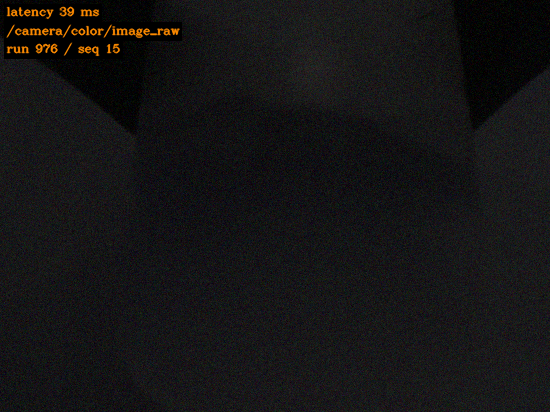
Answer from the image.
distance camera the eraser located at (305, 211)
9.7 centimeters
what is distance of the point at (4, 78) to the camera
26.2 centimeters
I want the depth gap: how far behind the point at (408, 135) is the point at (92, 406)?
9.7 centimeters
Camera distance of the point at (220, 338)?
9.4 centimeters
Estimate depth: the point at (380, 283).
9.3 centimeters
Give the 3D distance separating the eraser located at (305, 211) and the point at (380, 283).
1.9 centimeters
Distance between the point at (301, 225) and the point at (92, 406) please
14.1 centimeters
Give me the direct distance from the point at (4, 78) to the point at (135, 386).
16.1 centimeters
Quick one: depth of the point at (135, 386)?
19.6 centimeters
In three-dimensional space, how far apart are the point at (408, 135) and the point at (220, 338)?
5.1 centimeters
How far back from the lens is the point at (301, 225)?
9.7 centimeters
